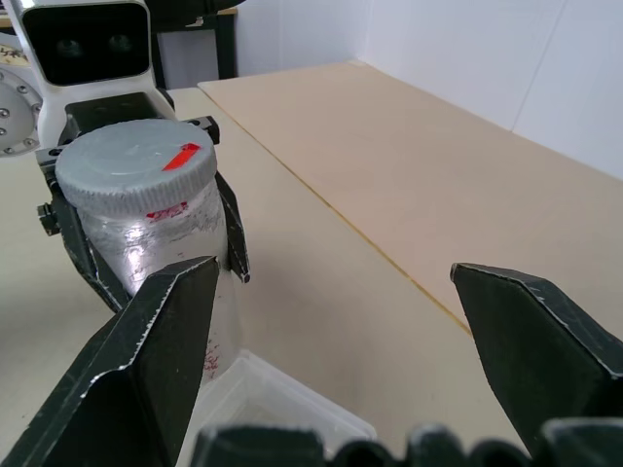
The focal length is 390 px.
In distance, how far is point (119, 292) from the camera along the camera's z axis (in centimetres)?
12.9

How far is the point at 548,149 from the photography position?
2.028 ft

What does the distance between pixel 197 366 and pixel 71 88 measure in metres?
0.132

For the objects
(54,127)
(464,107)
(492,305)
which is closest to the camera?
(492,305)

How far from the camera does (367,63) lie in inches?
35.29

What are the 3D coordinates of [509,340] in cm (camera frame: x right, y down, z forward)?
(4.1, 2.2, 7.8)

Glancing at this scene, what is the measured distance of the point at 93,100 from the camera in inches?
6.31

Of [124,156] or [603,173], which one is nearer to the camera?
[124,156]

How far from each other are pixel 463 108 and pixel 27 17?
2.404 ft

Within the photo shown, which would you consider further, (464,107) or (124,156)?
(464,107)

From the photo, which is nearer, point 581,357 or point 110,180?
point 581,357

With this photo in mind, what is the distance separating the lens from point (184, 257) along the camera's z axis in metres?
0.122

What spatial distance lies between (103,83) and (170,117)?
29 millimetres

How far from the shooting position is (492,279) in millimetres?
84

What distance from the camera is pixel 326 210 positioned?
43.6 cm

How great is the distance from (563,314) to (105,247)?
118 mm

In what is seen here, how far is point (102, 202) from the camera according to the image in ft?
0.340

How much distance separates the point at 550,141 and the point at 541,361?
2.208ft

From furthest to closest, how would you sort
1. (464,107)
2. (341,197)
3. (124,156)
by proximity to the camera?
1. (464,107)
2. (341,197)
3. (124,156)

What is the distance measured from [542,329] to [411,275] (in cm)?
30.3

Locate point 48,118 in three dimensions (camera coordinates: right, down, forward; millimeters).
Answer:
(-109, -48, 160)

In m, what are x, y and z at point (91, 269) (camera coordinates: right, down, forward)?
(-0.070, 0.012, 0.125)

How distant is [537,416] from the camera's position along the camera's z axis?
0.070 meters
